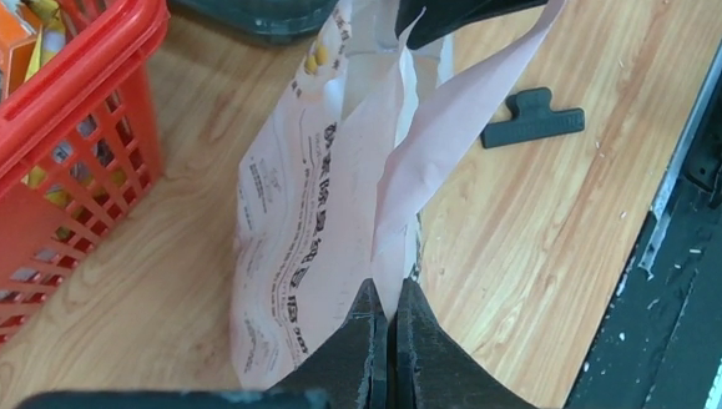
[request] Order the spot at (71, 67) and the spot at (213, 77) by distance to the camera: which is closest?
[reply] spot at (71, 67)
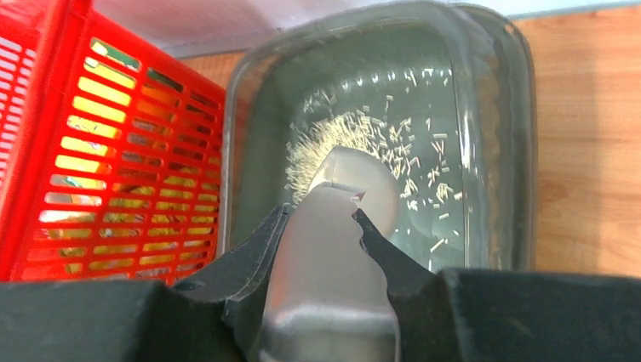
[request] Order the spot at (289, 120) and the spot at (300, 61) by distance to the camera: which is closest?
[reply] spot at (300, 61)
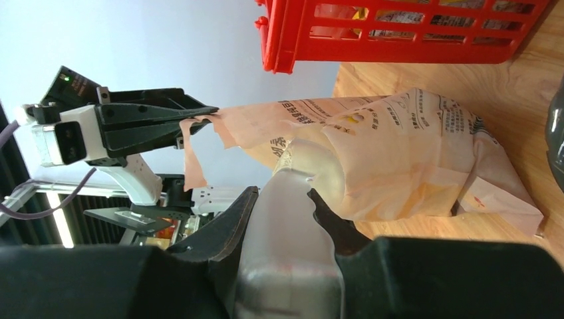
[request] Order the spot at (18, 62) and the spot at (141, 129) by distance to the camera: which is closest?
[reply] spot at (141, 129)
